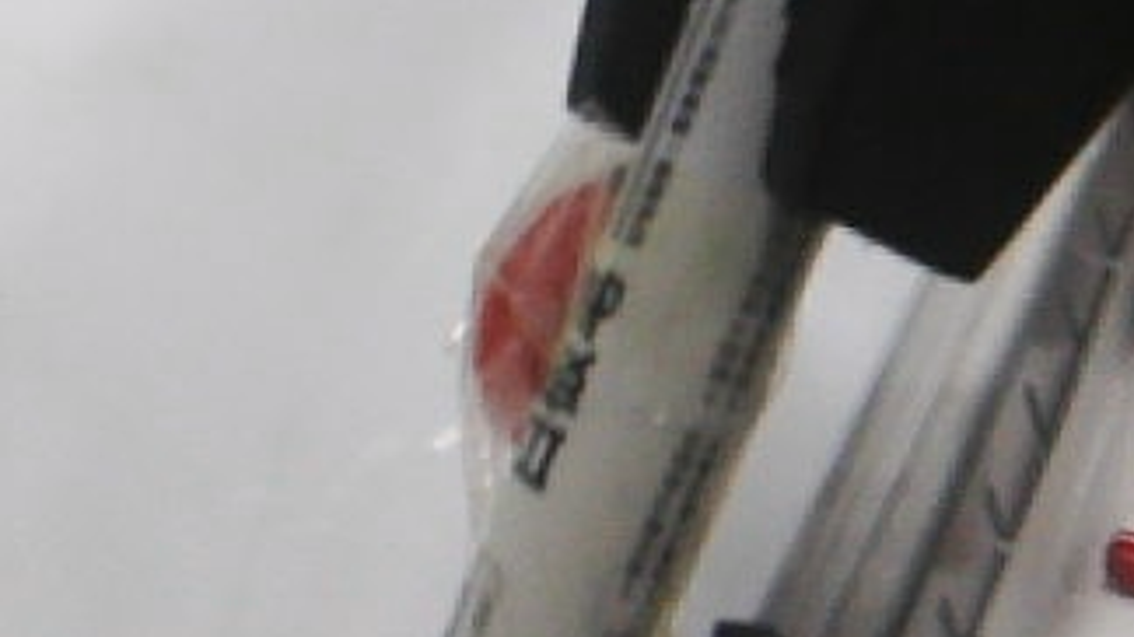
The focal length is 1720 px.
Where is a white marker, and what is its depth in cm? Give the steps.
Pixel: (659, 372)
Endpoints: (584, 285), (772, 360)
Size in the image = √((772 − 584)² + (360 − 285)²) = 202 px
Actual size ≈ 1.5 cm
Distance = focal length × actual size / size in the image = 1720 × 1.5 / 202 = 12.8 cm
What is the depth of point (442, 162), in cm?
30.3
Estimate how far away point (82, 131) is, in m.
0.286
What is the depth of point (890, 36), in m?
0.118
